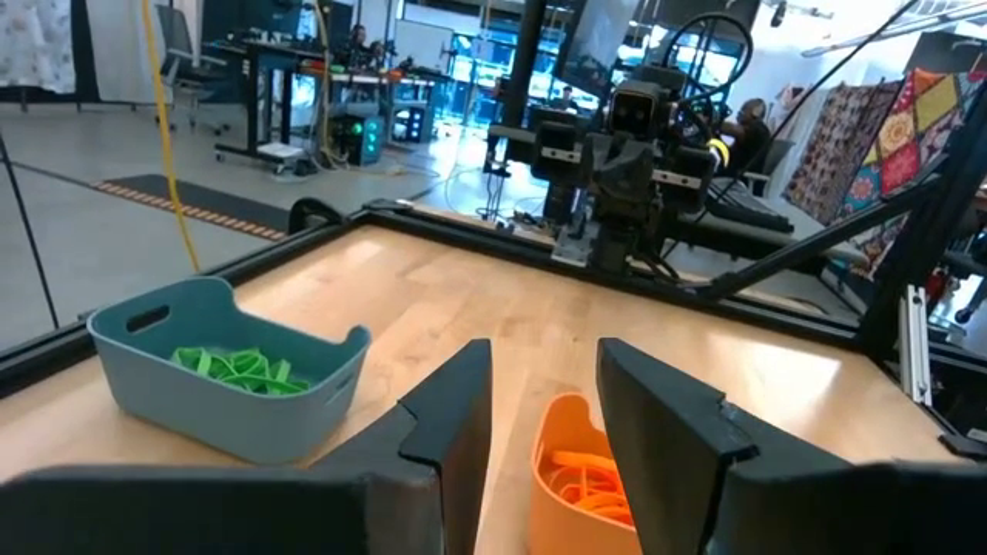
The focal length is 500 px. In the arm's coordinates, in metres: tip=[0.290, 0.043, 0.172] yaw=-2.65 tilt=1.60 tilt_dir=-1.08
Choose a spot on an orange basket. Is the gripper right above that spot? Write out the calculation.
Orange basket: pixel (566, 531)
Going straight down, the gripper lands: below the picture
Gap right in the picture ≈ 0.051 m
Gap up in the picture ≈ 0.094 m
Picture right, in the arm's axes = (cos(yaw), sin(yaw)) = (cos(-2.65), sin(-2.65)) = (-0.882, -0.472)
Picture up, in the arm's axes = (-sin(yaw), cos(yaw)) = (0.472, -0.882)
Move = gap right × picture right + gap up × picture up = 0.051 × (-0.882, -0.472) + 0.094 × (0.472, -0.882) = (-0.001, -0.107) m
Target = tip + move = (0.290, 0.043) + (-0.001, -0.107) = (0.289, -0.064) m
Length of the move = √((-0.001)² + (-0.107)²) = 0.107 m
Lined up (within 0.02 m)? 0.107 ≥ 0.02, so no
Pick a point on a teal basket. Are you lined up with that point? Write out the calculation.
Teal basket: pixel (269, 429)
Going straight down, the gripper lands: below the picture
Gap right in the picture ≈ -0.111 m
Gap up in the picture ≈ 0.134 m
Picture right, in the arm's axes = (cos(yaw), sin(yaw)) = (cos(-2.65), sin(-2.65)) = (-0.882, -0.472)
Picture up, in the arm's axes = (-sin(yaw), cos(yaw)) = (0.472, -0.882)
Move = gap right × picture right + gap up × picture up = -0.111 × (-0.882, -0.472) + 0.134 × (0.472, -0.882) = (0.161, -0.066) m
Target = tip + move = (0.290, 0.043) + (0.161, -0.066) = (0.451, -0.023) m
Length of the move = √(0.161² + (-0.066)²) = 0.174 m
Lined up (within 0.02 m)? 0.174 ≥ 0.02, so no
